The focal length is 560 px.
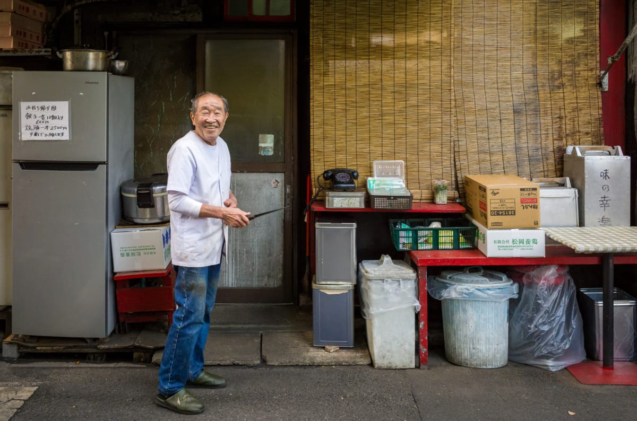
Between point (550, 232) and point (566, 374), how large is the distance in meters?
1.14

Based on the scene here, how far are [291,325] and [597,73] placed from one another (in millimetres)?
3736

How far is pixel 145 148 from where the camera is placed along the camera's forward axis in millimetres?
5840

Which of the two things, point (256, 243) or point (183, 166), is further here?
point (256, 243)

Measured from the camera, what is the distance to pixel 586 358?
4.79 meters

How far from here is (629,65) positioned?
17.3ft

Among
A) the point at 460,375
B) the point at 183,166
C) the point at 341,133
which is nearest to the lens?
the point at 183,166

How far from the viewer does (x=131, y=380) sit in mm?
4434

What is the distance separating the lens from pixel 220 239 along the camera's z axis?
13.1 ft

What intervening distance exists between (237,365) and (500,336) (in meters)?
2.18

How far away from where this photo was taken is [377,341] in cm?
463

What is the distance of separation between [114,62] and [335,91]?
1.98 meters

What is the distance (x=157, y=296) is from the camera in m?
5.00

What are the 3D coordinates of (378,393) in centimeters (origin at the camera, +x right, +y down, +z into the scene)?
(45, 137, 421)

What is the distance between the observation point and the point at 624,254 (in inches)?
184

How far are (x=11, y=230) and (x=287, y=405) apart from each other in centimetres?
292

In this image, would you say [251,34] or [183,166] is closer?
[183,166]

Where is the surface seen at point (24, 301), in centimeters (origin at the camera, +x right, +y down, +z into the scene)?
(-251, 78, 483)

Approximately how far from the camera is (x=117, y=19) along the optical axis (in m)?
5.70

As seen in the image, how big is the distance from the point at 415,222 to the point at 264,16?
255 cm

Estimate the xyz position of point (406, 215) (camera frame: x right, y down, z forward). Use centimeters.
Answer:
(86, 4, 550)

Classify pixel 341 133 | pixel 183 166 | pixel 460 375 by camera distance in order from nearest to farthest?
pixel 183 166
pixel 460 375
pixel 341 133

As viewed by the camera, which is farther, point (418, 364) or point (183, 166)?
point (418, 364)
